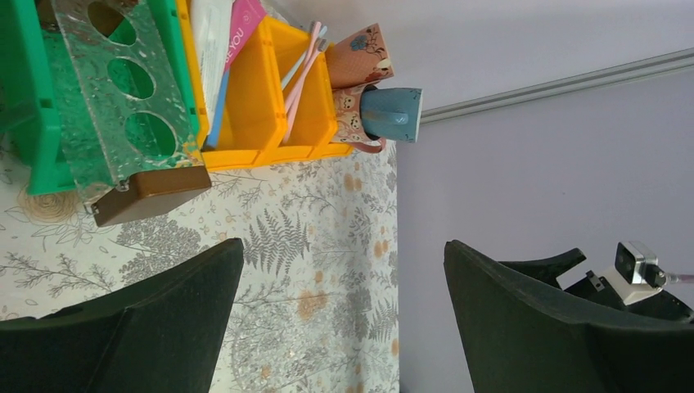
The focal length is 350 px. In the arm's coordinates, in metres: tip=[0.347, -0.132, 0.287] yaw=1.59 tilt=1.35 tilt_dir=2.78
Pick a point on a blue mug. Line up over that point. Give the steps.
Blue mug: at (389, 106)
Where the gripper would land: (52, 266)
Error right in the picture ≈ 0.297 m
Error up in the picture ≈ 0.244 m
Picture right, in the arm's axes = (cos(yaw), sin(yaw)) = (cos(1.59), sin(1.59)) = (-0.019, 1.000)
Picture up, in the arm's axes = (-sin(yaw), cos(yaw)) = (-1.000, -0.019)
Move = error right · picture right + error up · picture up = 0.297 · (-0.019, 1.000) + 0.244 · (-1.000, -0.019) = (-0.250, 0.292) m
Goal = tip + move = (0.347, -0.132) + (-0.250, 0.292) = (0.097, 0.160) m
Distance to move = √((-0.250)² + 0.292²) = 0.384 m
Lined up before the move (within 0.02 m)? 0.384 ≥ 0.02, so no
